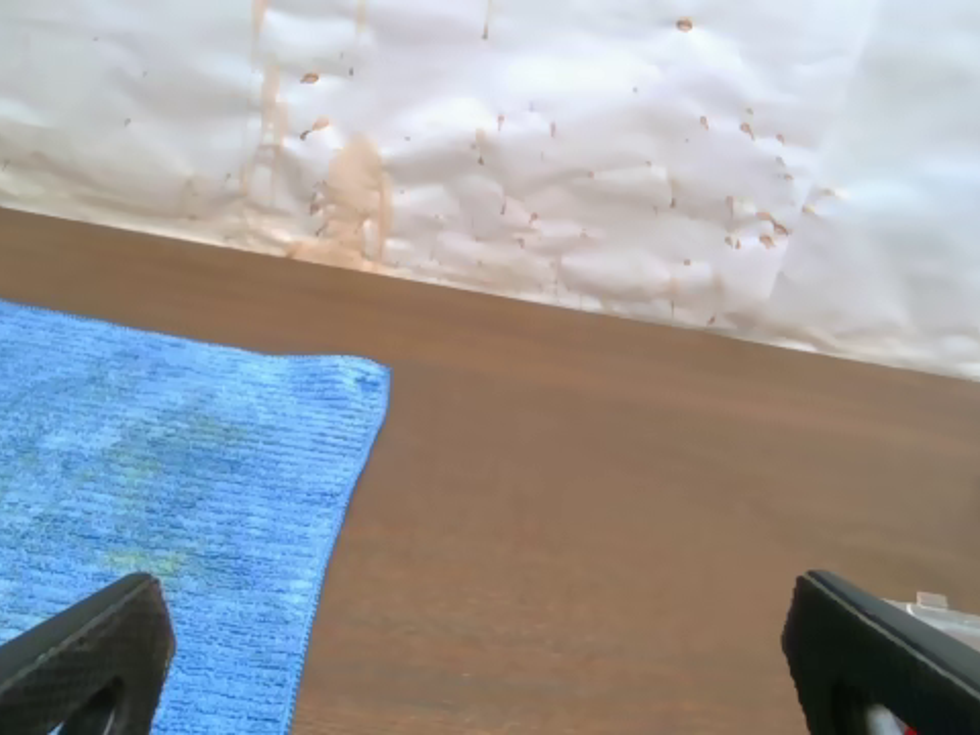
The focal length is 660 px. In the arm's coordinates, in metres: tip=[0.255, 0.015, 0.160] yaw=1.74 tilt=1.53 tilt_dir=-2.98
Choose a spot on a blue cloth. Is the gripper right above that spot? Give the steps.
Blue cloth: pixel (64, 450)
Going straight down, the gripper lands: below the image
Offset right in the image ≈ -0.197 m
Offset up in the image ≈ 0.203 m
Image right, in the arm's axes = (cos(yaw), sin(yaw)) = (cos(1.74), sin(1.74)) = (-0.168, 0.986)
Image up, in the arm's axes = (-sin(yaw), cos(yaw)) = (-0.986, -0.168)
Move = offset right · image right + offset up · image up = -0.197 · (-0.168, 0.986) + 0.203 · (-0.986, -0.168) = (-0.167, -0.228) m
Target = tip + move = (0.255, 0.015) + (-0.167, -0.228) = (0.088, -0.213) m
Distance to move = √((-0.167)² + (-0.228)²) = 0.283 m
Lined up (within 0.02 m)? 0.283 ≥ 0.02, so no
